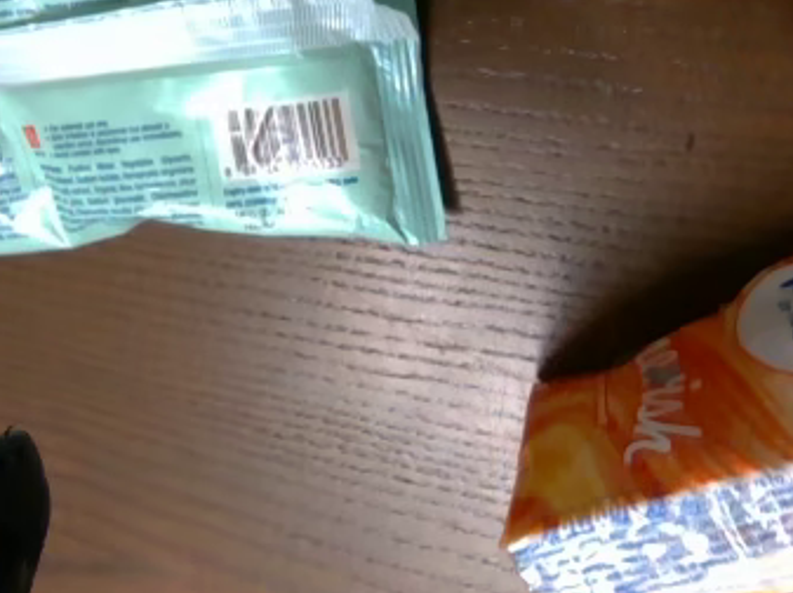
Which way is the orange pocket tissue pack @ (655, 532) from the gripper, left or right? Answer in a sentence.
To reach the orange pocket tissue pack @ (655, 532), the hand has to go right.
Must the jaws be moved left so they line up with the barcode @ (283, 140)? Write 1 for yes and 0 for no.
1
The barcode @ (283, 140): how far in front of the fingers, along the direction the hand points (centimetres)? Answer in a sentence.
The approach-axis offset between the TCP and the barcode @ (283, 140) is 7.4 centimetres.
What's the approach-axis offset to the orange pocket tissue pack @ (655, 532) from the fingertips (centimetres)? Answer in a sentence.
The orange pocket tissue pack @ (655, 532) lies ahead of the gripper tips, along the gripper axis, by 1.6 centimetres.
